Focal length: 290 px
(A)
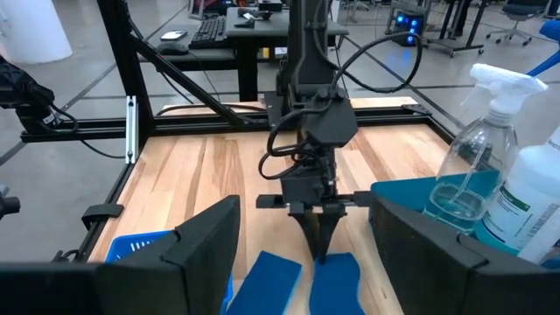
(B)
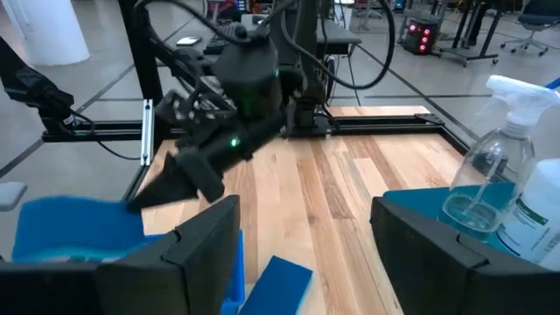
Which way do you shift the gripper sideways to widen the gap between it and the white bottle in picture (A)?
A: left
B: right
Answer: A: left
